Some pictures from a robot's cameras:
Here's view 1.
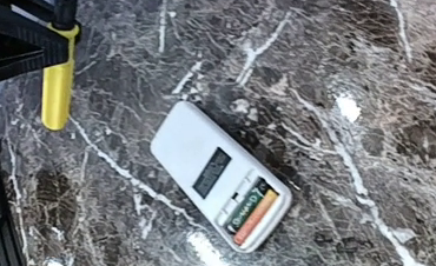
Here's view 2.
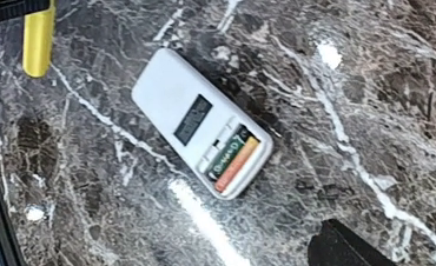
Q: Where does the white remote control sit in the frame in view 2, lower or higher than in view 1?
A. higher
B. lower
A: A. higher
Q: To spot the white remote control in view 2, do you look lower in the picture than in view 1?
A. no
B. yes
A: A. no
